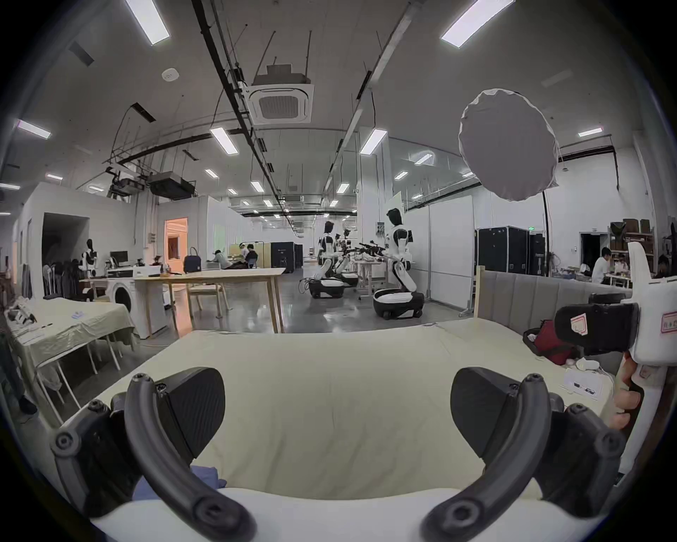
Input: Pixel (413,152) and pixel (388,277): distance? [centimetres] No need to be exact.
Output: About 526 cm.
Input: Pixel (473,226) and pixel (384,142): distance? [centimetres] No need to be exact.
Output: About 501 cm.
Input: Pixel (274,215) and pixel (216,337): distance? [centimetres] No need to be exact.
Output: About 760 cm.
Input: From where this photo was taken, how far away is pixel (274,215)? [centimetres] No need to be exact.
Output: About 782 cm.
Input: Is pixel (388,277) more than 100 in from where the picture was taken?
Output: Yes.
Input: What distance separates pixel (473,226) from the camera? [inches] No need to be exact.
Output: About 96 in.
